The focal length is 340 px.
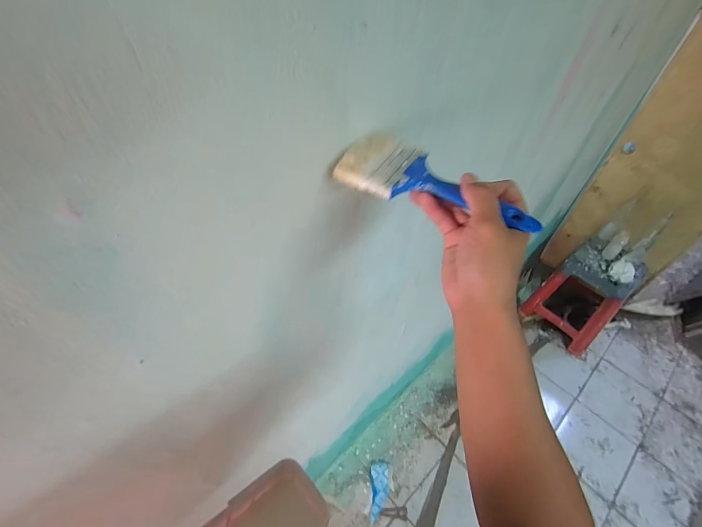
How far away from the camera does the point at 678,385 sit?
1560mm

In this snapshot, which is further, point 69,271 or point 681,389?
point 681,389

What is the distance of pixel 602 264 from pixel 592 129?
67.3 cm

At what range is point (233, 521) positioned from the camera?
19.38 inches

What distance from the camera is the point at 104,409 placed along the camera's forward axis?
33.2 cm

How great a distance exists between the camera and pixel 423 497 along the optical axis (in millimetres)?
1322

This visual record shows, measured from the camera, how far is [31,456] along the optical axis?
308 mm

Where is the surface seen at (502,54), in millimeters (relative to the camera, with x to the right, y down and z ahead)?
(208, -286, 467)

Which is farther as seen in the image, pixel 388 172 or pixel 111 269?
pixel 388 172

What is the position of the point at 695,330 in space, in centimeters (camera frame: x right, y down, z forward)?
(178.0, 34.8, 176.6)

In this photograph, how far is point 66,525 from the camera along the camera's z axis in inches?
15.33

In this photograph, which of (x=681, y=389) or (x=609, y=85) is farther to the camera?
(x=681, y=389)

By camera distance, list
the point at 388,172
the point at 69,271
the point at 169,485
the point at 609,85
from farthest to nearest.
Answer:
1. the point at 609,85
2. the point at 169,485
3. the point at 388,172
4. the point at 69,271

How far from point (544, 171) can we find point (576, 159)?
332 mm

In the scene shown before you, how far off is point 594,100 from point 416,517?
1.472m

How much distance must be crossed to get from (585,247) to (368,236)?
4.712ft

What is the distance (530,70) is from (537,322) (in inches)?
61.07

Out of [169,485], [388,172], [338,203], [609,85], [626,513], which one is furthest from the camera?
[626,513]

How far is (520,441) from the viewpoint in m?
0.293

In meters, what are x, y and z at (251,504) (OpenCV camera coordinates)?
(-0.143, 0.348, 0.496)

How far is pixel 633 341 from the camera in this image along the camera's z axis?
172.9 cm

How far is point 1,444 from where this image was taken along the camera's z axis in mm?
282

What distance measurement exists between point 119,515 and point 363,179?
547 millimetres
